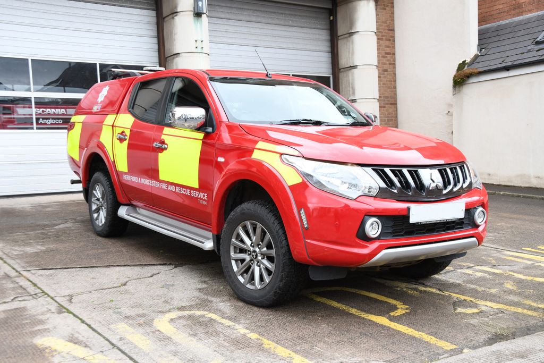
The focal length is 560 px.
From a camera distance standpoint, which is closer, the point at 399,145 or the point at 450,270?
the point at 399,145

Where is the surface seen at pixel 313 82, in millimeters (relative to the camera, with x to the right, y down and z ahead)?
(429, -1036, 5875)

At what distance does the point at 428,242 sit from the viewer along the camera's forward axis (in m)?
3.84

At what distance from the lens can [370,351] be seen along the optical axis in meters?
3.40

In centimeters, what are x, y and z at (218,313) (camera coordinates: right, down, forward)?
(-39, 95, 405)

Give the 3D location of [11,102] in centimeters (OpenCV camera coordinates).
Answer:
(-493, -149, 1068)

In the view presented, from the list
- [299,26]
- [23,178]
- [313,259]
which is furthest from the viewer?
[299,26]

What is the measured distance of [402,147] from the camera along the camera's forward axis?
4066mm

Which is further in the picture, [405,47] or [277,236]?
[405,47]

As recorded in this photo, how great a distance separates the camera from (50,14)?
10977 mm

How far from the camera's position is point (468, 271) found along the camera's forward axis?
209 inches

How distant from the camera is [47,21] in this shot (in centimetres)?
1095

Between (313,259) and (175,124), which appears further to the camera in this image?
(175,124)

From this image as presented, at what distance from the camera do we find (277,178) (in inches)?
153

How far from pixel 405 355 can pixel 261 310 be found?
1.18 metres

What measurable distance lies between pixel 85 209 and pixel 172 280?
15.3ft

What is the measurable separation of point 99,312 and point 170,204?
143 cm

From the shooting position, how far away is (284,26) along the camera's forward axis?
1408 centimetres

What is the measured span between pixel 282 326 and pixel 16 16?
30.5 ft

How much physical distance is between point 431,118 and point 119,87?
9896 millimetres

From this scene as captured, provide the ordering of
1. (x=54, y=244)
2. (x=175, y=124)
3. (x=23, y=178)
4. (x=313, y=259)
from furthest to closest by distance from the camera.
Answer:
(x=23, y=178), (x=54, y=244), (x=175, y=124), (x=313, y=259)

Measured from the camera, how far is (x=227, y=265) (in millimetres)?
4355

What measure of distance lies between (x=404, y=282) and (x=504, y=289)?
82 centimetres
